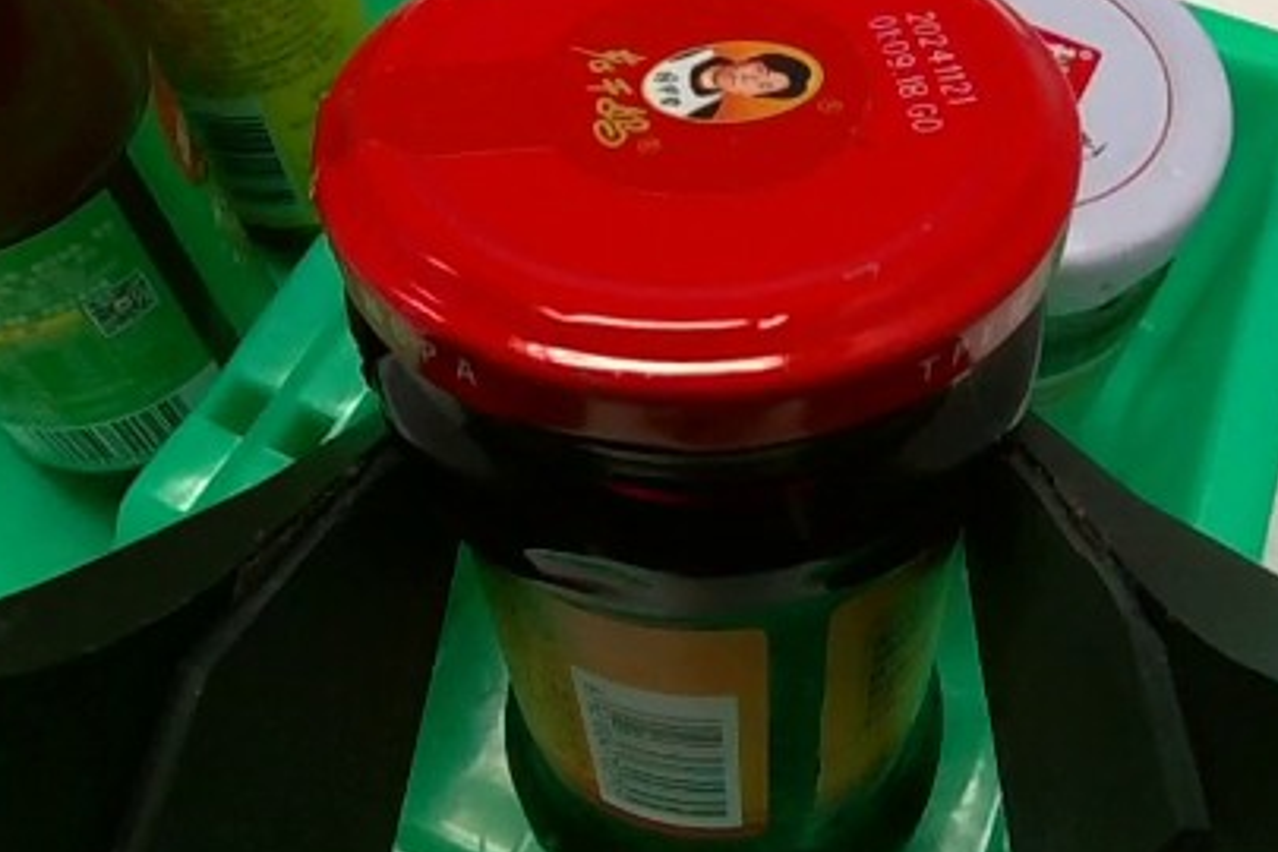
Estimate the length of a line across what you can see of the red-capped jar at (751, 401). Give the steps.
Real size ≈ 5.4 cm
Edges: (446, 509), (1044, 298)
Apparent size = √((1044 - 446)² + (509 - 298)²) = 634 px
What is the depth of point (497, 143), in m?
0.099
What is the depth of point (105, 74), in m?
0.164
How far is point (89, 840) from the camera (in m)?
0.067
